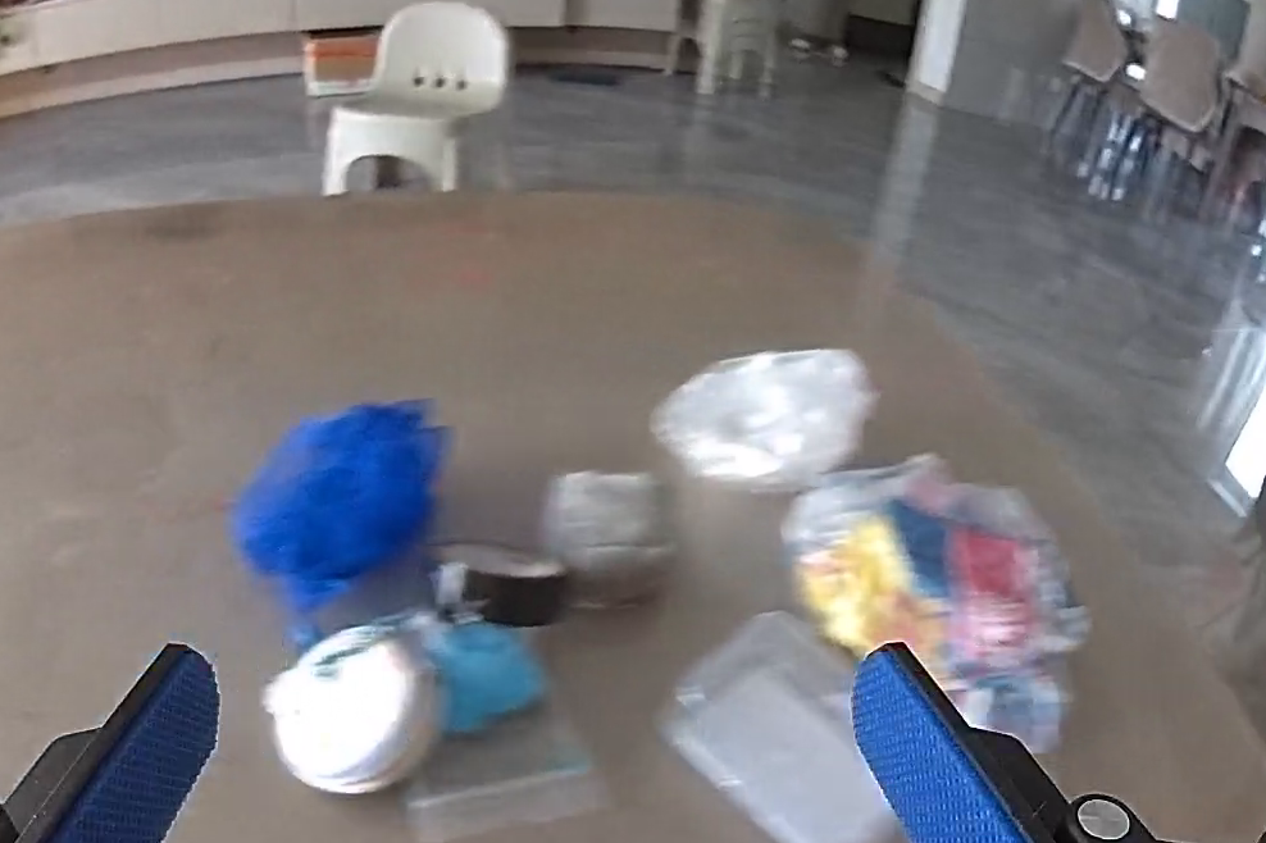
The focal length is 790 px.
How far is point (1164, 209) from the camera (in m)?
2.641
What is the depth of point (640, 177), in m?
1.845
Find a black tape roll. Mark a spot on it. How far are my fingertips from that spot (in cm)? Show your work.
Where the fingertips would meet: at (526, 649), depth ≈ 13.1 cm
Black tape roll: at (486, 582), depth ≈ 25.8 cm
Forward = object depth - fingertip depth = 25.8 - 13.1 = 12.7 cm
Right of the fingertips ≈ -1.4 cm
Down from the fingertips ≈ 1.1 cm
Straight-line distance = √(forward² + right² + down²) = √(12.7² + (-1.4)² + 1.1²) = 12.8 cm
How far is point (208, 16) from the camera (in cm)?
216.9
